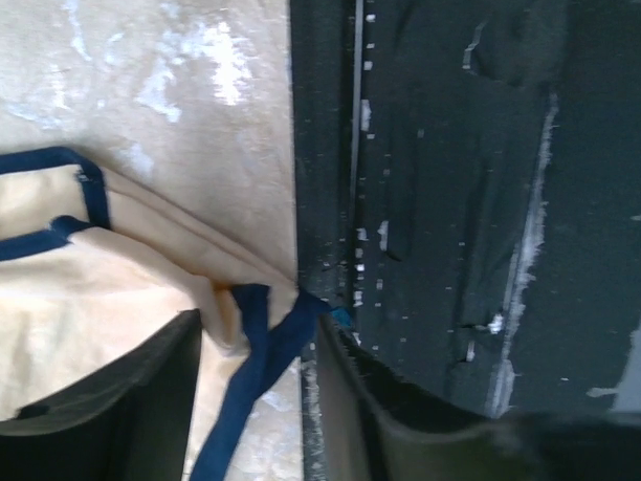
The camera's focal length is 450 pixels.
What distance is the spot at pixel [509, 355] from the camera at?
7.5 in.

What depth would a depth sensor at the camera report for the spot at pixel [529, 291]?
7.1 in.

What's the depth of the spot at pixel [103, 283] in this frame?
6.6 in.

